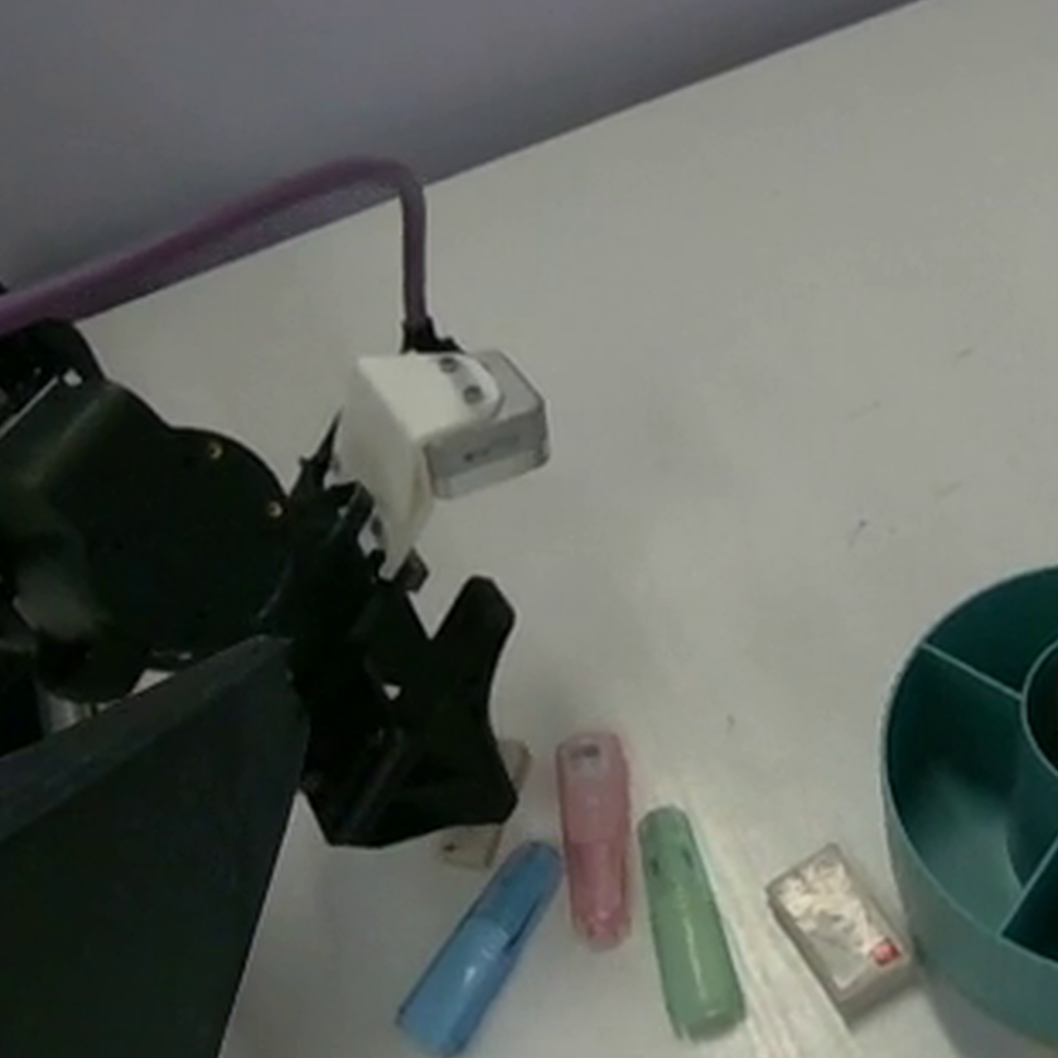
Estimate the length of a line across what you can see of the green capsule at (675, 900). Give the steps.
True size: about 8.4 cm
Endpoints: (651, 814), (713, 1031)
Size in pixels = sqrt((713 - 651)^2 + (1031 - 814)^2) = 226 px
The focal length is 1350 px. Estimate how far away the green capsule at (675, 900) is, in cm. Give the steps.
Depth = focal length * true size / size in pixels = 1350 * 8.4 / 226 = 50.2 cm
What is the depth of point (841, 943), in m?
0.470
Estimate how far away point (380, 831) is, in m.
0.449
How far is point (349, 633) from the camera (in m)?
0.400
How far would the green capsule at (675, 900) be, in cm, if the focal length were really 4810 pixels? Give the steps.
Depth = focal length * true size / size in pixels = 4810 * 8.4 / 226 = 178.8 cm
